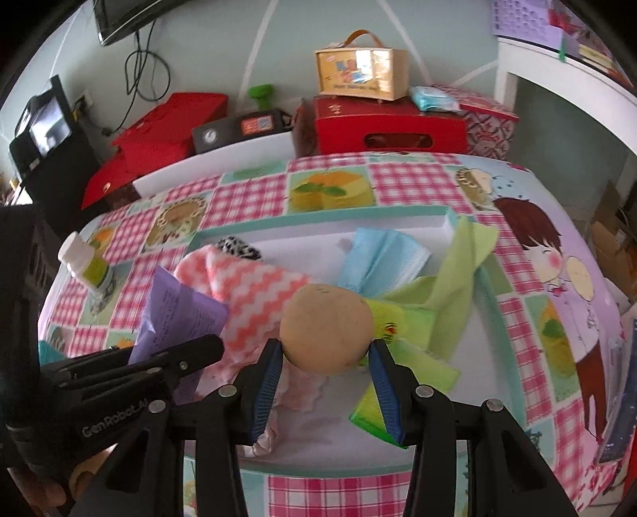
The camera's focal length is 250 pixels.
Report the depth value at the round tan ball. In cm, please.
11.3 cm
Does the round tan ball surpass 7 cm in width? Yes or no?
no
